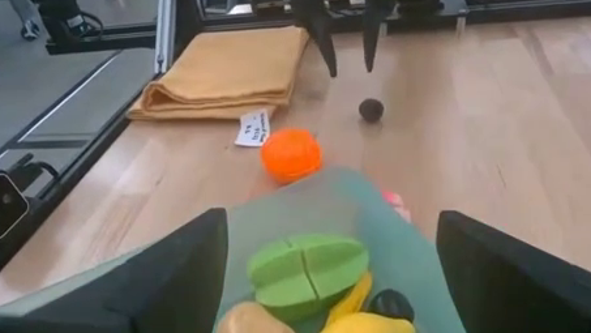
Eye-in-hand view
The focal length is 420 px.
Q: Tell me how far into the scene the surface at (x=234, y=222) sits, measured from the camera. Tell me briefly.
A: About 268 millimeters from the camera.
Q: Depth-wise, which is further back, the surface at (x=450, y=63) or the surface at (x=549, y=263)? Tell me briefly.
A: The more distant is the surface at (x=450, y=63).
Q: Verify: the surface at (x=367, y=304) has smaller depth from the camera than the surface at (x=161, y=64).
A: Yep.
Q: Which lies at a shorter distance from the camera: the surface at (x=382, y=62) or the surface at (x=180, y=251)? Tell me briefly.
A: The surface at (x=180, y=251) sits closer.
